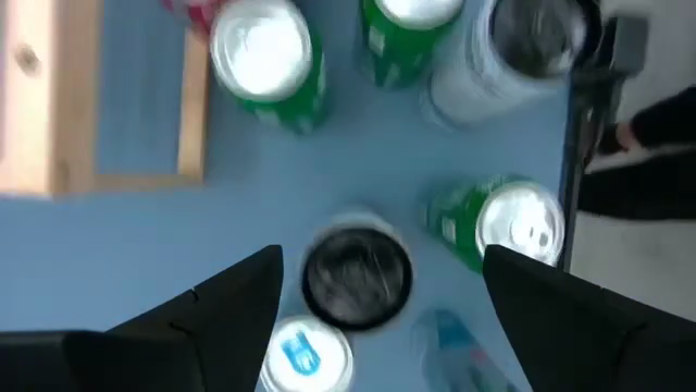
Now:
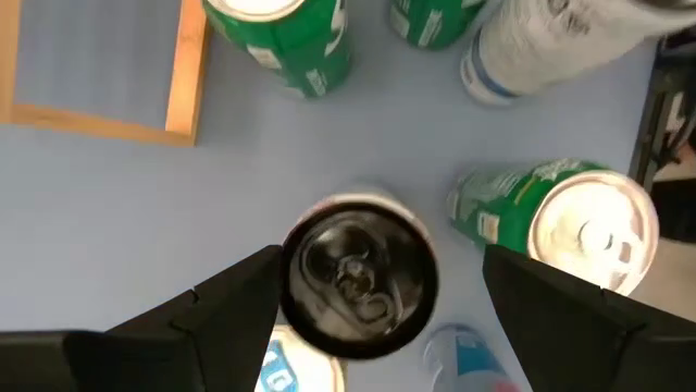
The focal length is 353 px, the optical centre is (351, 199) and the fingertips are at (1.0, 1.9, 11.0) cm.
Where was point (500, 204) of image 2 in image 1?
[456, 211]
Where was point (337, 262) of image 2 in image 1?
[339, 268]
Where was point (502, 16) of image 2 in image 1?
[444, 74]
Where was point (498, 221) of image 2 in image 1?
[455, 225]
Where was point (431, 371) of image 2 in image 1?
[419, 349]
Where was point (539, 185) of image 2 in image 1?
[480, 196]
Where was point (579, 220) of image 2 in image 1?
[508, 219]
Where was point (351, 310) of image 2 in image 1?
[353, 298]
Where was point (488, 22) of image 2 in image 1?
[435, 74]
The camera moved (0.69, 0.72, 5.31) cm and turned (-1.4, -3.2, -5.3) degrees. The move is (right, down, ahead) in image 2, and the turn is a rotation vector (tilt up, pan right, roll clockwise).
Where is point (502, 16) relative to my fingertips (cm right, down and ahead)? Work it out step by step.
Same point in image 1: (444, 74)
Lens distortion: small
Corrected for the turn = (444, 74) rotated by (1.4, 3.2, 5.3) degrees = (478, 72)
Parallax in y = 72 − 16 = 56 px
Pixels from centre = 72 − 199 = -127 px
Depth = (focal length × move down − pixels from centre × move ahead) / parallax = (353 × 0.72 − (-127) × 5.31) / 56 = (254.16 − (-674.37)) / 56 = 928.53 / 56 = 16.6 cm
Right of the camera = (x − centre x) × depth / focal length = (502 − 351) × 16.6 / 353 = 7.1 cm
Down from the camera = (y − centre y) × depth / focal length = (16 − 199) × 16.6 / 353 = -8.6 cm
From the fingertips = (right, down, depth) − fingertips = (7.1, -8.6, 16.6) − (1.0, 1.9, 11.0) = (6.1, -10.5, 5.6) cm
If I closed now, would that point be between the fingertips? no
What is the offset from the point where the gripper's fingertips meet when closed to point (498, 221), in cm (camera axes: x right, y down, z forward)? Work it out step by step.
Same point in image 1: (455, 225)
Lens distortion: small
Corrected for the turn = (455, 225) rotated by (1.4, 3.2, 5.3) degrees = (474, 227)
Parallax in x = 474 − 498 = -24 px
Pixels from centre = 474 − 351 = 123 px
Depth = (focal length × move right − pixels from centre × move ahead) / parallax = (353 × 0.69 − 123 × 5.31) / (-24) = (243.57 − 653.13) / (-24) = -409.56 / (-24) = 17.1 cm
Right of the camera = (x − centre x) × depth / focal length = (498 − 351) × 17.1 / 353 = 7.1 cm
Down from the camera = (y − centre y) × depth / focal length = (221 − 199) × 17.1 / 353 = 1.1 cm
From the fingertips = (right, down, depth) − fingertips = (7.1, 1.1, 17.1) − (1.0, 1.9, 11.0) = (6.1, -0.8, 6.1) cm
If I closed now, would that point be between the fingertips? no
